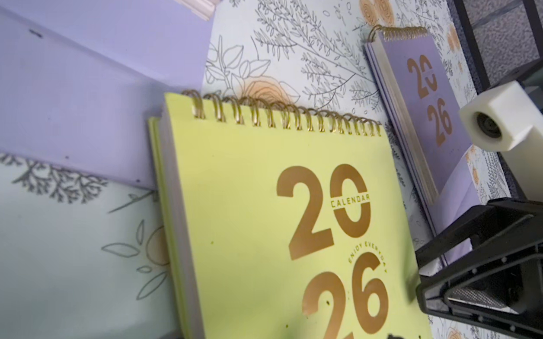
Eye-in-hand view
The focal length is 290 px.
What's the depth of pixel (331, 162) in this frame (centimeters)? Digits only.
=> 15.1
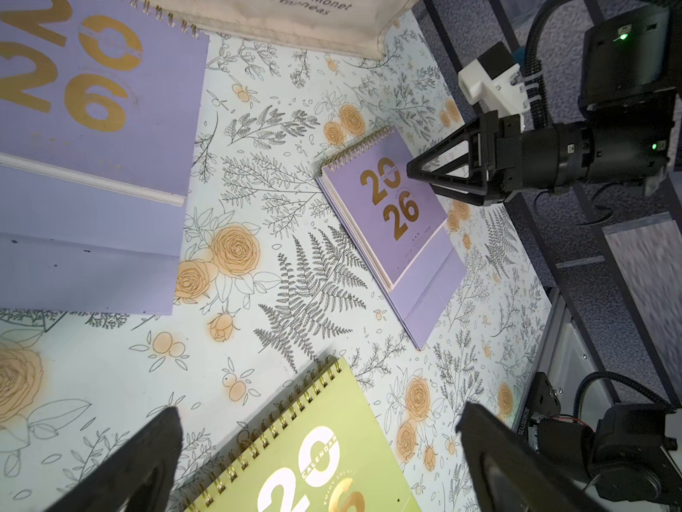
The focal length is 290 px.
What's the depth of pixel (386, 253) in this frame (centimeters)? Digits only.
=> 32.5
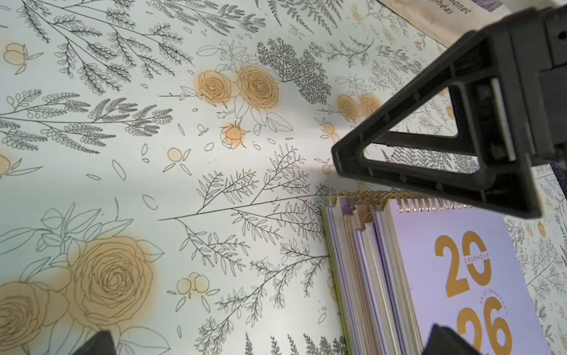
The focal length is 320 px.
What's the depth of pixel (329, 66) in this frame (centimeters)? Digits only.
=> 33.6
